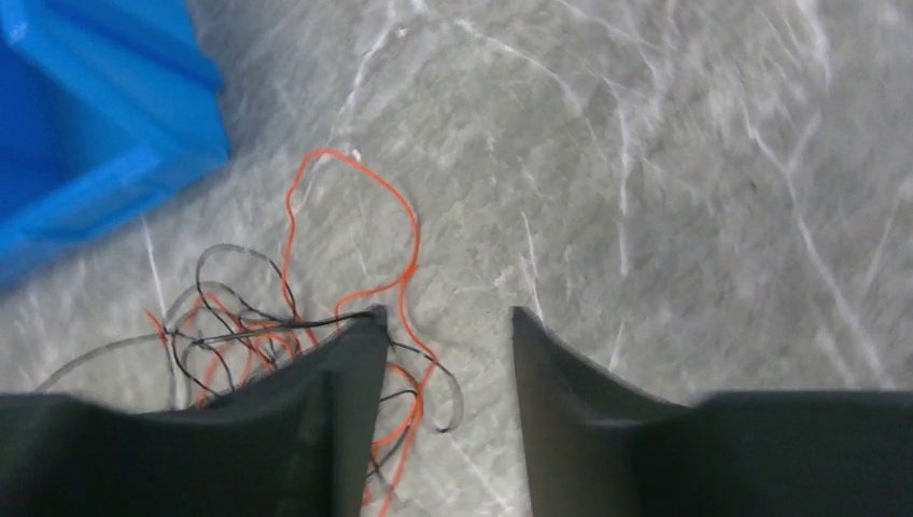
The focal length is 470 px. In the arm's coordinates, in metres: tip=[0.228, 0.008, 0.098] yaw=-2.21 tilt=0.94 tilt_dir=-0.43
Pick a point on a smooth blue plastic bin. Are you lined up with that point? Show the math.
Smooth blue plastic bin: at (122, 56)
Where the gripper would land if lowered vertically: (506, 300)
Error right in the image: about -0.167 m
Error up in the image: about 0.116 m
Image right, in the arm's axes = (cos(yaw), sin(yaw)) = (cos(-2.21), sin(-2.21)) = (-0.597, -0.803)
Image up, in the arm's axes = (-sin(yaw), cos(yaw)) = (0.803, -0.597)
Move = error right * image right + error up * image up = -0.167 * (-0.597, -0.803) + 0.116 * (0.803, -0.597) = (0.193, 0.065) m
Goal = tip + move = (0.228, 0.008) + (0.193, 0.065) = (0.421, 0.073) m
Length of the move = sqrt(0.193^2 + 0.065^2) = 0.204 m
Lined up (within 0.02 m)? 0.204 >= 0.02, so no
